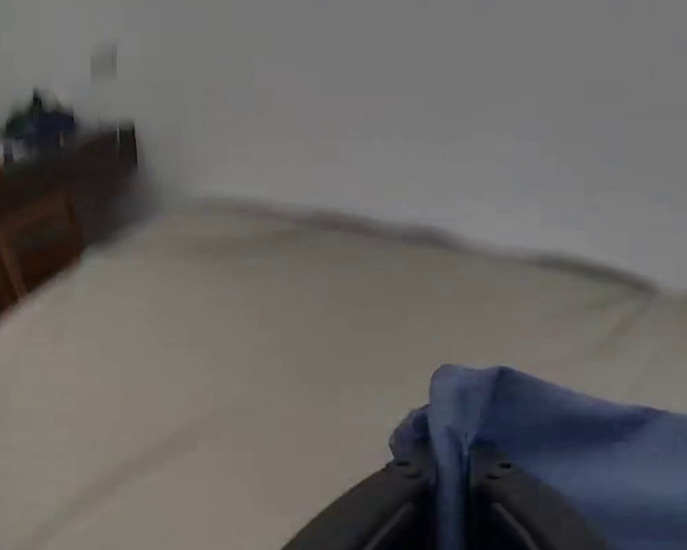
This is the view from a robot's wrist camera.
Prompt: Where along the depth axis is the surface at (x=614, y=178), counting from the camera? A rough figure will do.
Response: 0.72 m.

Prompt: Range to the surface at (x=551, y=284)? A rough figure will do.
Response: 0.69 m.

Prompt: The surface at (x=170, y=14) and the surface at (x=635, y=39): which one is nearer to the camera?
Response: The surface at (x=635, y=39).

